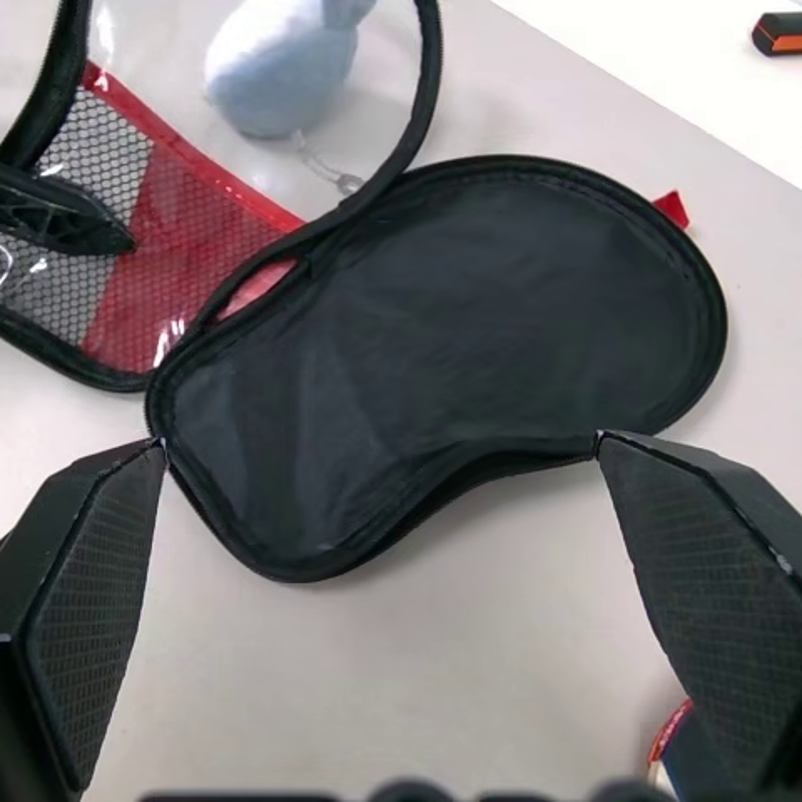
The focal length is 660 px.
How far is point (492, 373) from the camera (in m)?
0.277
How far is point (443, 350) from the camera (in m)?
0.284
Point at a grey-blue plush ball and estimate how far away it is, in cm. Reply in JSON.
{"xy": [276, 57], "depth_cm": 33.4}
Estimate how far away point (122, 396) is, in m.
0.293
